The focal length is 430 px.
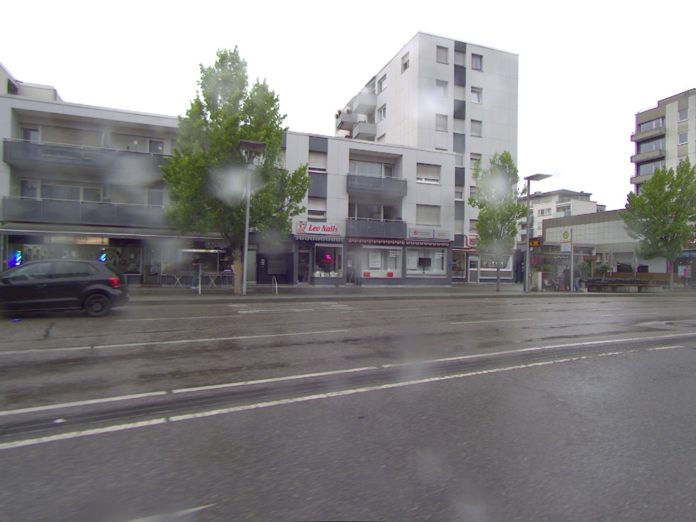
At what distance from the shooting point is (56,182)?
76.2 feet

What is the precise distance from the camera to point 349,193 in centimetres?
2878

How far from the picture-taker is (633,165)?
6300 centimetres

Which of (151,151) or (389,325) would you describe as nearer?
(389,325)

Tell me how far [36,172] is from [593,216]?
5356 centimetres

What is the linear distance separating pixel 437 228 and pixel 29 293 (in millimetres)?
24265

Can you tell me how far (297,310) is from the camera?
11.3 m

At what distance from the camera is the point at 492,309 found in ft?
41.5

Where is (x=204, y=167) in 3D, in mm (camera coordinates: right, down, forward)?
(-5878, -3669, 17461)

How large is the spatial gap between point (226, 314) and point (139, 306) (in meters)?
2.90

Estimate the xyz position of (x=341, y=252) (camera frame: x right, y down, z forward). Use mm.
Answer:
(-400, -558, 27553)

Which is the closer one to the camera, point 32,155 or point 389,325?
point 389,325

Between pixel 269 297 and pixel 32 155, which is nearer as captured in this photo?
pixel 269 297

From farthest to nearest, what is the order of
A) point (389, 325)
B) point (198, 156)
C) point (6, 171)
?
point (6, 171) → point (198, 156) → point (389, 325)

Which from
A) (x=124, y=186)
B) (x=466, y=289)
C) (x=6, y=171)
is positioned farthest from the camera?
(x=124, y=186)

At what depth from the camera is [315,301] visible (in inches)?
539

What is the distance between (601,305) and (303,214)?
16.9 meters

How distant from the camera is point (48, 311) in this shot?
986 cm

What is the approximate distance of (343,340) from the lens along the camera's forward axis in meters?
27.3

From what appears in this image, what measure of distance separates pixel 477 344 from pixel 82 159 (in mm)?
22525

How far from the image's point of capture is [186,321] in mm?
9212

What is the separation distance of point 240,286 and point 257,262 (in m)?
9.88

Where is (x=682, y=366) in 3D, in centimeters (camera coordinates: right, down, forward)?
(468, 142, 603)
